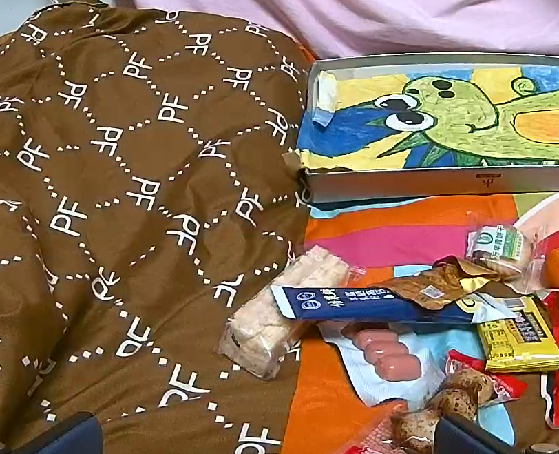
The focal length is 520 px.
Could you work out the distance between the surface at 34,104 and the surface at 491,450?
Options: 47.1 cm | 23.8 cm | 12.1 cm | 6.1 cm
47.1 cm
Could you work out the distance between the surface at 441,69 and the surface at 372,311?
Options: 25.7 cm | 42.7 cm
42.7 cm
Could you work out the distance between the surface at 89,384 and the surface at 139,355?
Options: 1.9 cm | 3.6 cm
3.6 cm
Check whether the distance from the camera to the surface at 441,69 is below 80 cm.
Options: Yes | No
Yes
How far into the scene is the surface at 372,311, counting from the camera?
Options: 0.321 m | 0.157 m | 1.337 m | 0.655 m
0.321 m
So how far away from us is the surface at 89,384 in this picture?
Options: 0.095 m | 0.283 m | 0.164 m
0.283 m
